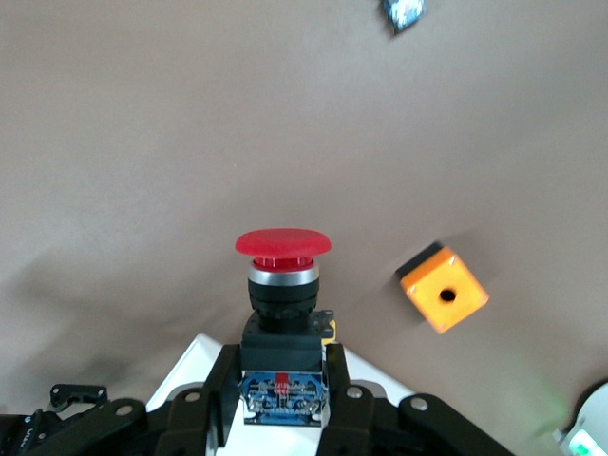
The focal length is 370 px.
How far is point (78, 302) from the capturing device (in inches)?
20.71

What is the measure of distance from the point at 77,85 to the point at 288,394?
18.52 inches

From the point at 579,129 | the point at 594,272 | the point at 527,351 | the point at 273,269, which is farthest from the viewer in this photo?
the point at 527,351

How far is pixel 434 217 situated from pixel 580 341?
306mm

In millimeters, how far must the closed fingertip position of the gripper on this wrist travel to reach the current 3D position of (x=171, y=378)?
264

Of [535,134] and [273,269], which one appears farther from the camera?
[535,134]

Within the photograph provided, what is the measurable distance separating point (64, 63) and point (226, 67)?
196 millimetres

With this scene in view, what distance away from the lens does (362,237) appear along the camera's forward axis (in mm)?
496

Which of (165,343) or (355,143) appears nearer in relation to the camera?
(355,143)

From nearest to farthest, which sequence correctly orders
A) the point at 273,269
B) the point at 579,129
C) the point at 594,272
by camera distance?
the point at 273,269 → the point at 579,129 → the point at 594,272

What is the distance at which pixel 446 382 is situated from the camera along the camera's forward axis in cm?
56.2

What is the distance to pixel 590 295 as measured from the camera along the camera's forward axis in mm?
521

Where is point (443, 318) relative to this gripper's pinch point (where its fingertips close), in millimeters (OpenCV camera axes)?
(182, 52, 295)

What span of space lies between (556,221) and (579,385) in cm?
27.6

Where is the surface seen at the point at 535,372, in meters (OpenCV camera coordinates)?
(0.351, 0.220, 0.557)

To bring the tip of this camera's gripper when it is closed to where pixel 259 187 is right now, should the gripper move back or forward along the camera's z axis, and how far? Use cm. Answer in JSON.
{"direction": "forward", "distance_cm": 31.5}

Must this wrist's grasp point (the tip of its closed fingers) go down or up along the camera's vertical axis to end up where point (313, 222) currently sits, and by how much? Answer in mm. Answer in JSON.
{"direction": "up", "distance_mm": 69}

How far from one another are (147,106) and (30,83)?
0.143 metres

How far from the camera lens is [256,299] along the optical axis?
151mm

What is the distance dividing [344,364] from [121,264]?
0.460m

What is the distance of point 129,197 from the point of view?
0.483 m

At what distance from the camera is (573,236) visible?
49.6cm

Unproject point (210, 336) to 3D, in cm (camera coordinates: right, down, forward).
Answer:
(-14.1, 15.8, 54.0)

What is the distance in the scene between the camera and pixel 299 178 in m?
0.475

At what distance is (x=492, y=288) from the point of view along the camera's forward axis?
20.37 inches

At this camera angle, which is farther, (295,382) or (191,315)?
(191,315)

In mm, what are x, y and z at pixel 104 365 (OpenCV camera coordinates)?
(-307, 207, 556)
